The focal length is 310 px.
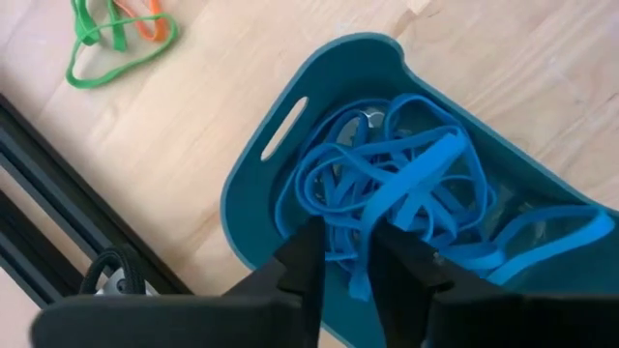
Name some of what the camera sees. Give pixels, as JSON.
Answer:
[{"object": "blue band", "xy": [411, 188]}]

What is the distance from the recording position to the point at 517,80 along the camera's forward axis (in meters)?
0.16

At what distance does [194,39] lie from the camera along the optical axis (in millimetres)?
183

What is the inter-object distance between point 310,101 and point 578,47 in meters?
0.14

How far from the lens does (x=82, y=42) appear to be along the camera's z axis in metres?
0.18

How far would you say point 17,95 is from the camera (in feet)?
0.69

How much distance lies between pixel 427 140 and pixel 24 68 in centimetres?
25.6

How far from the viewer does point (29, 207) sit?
21.4cm

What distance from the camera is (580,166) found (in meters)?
0.16

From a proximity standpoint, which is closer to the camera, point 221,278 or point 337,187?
point 337,187

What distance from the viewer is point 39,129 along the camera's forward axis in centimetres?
20.9

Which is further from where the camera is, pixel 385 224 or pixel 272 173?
pixel 272 173

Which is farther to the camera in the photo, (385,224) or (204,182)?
(204,182)

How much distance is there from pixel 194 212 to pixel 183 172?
2.6cm

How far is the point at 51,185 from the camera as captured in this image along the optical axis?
7.47 inches

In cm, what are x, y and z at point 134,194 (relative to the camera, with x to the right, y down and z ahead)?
(-11.5, 1.2, 20.2)

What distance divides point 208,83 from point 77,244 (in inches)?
5.02

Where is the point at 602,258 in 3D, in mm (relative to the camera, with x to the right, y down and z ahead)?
(118, 33, 126)
